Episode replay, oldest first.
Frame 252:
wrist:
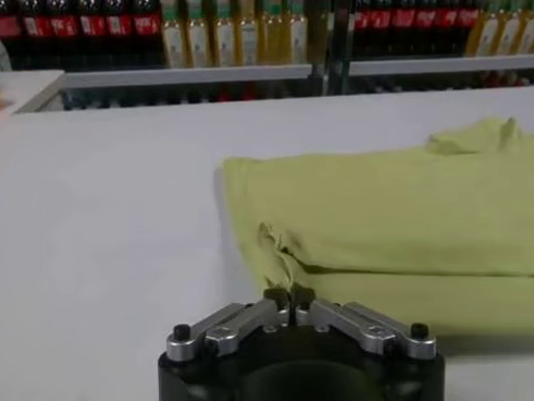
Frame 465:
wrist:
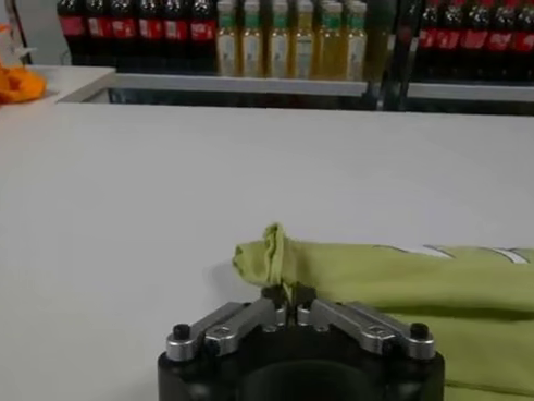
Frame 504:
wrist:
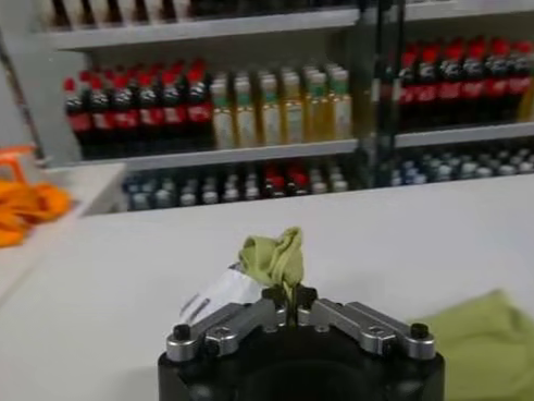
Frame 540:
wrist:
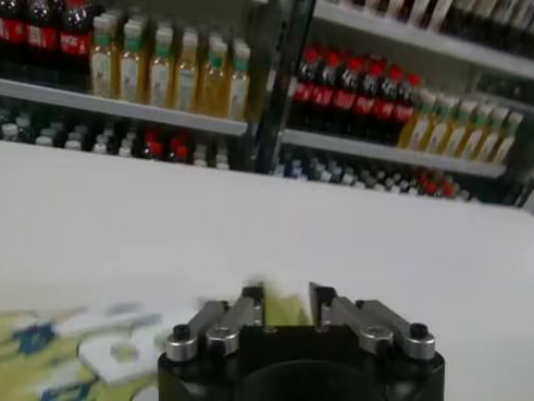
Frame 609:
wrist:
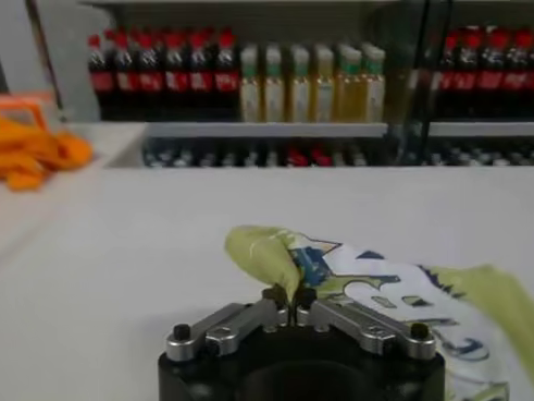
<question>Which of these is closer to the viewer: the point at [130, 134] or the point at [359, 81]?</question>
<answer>The point at [130, 134] is the nearer one.</answer>
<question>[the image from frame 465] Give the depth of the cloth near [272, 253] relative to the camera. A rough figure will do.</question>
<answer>Its depth is about 10 in.</answer>
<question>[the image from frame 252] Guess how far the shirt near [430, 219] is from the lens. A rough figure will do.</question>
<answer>The shirt near [430, 219] sits about 12 in away.</answer>
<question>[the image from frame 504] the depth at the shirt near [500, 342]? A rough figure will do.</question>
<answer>The camera is 13 in from the shirt near [500, 342].</answer>
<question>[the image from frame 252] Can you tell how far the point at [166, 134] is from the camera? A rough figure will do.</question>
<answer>Approximately 20 in.</answer>
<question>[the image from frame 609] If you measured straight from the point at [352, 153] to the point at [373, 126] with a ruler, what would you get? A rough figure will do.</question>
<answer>Around 9 in.</answer>
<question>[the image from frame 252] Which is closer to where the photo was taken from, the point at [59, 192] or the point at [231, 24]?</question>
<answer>Should be the point at [59, 192].</answer>
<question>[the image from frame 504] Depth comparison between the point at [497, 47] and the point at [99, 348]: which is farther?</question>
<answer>My answer is the point at [497, 47].</answer>
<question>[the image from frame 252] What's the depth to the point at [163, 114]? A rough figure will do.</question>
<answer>Close to 22 in.</answer>
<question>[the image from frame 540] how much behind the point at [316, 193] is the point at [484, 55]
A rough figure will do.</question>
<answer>By about 21 in.</answer>
